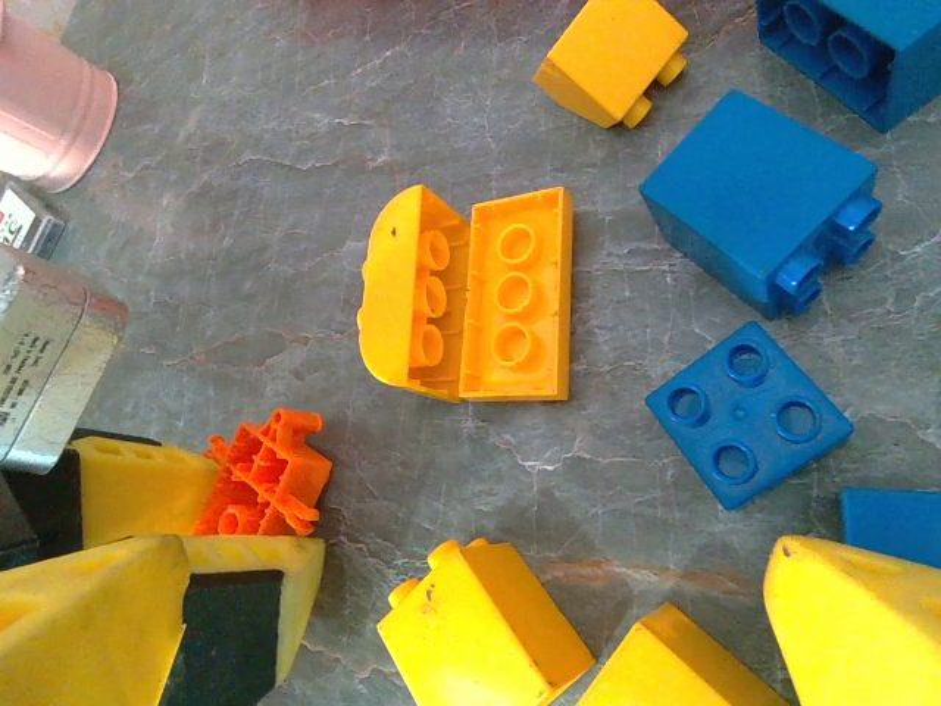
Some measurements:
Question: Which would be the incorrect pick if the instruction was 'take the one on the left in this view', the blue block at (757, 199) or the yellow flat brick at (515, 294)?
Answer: the blue block

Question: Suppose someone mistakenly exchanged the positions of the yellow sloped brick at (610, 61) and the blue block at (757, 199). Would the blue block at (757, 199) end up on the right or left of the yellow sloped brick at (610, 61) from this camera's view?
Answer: left

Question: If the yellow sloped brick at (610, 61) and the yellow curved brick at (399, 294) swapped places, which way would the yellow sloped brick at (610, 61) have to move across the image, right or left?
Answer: left

